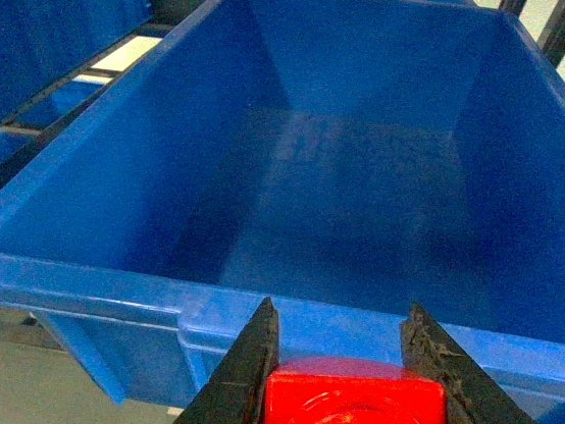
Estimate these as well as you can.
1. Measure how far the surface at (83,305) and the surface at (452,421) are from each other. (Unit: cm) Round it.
roughly 15 cm
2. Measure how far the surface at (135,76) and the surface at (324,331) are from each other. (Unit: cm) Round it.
roughly 25 cm
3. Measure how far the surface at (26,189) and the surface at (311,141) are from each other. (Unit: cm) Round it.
roughly 40 cm
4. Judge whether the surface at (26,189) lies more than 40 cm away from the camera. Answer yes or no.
no
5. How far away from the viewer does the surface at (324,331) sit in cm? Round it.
Looks like 16 cm.
